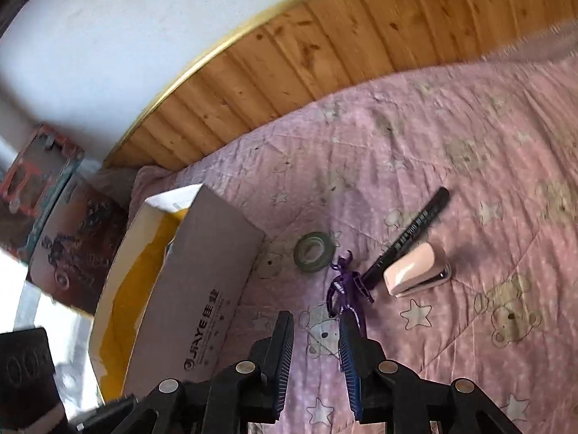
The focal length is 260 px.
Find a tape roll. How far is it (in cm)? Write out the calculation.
Location: (314, 249)
Edges: (294, 261), (332, 242)
Size in pixels = √((332 - 294)² + (261 - 242)²) = 42 px
Physical size ≈ 5.0 cm
Depth = focal length · physical size / size in pixels = 260 · 5.0 / 42 = 31.0 cm
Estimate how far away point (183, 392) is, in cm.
6.5
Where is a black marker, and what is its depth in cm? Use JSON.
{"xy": [438, 202], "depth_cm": 23.5}
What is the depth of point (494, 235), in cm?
19.8
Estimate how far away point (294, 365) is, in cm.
24.3
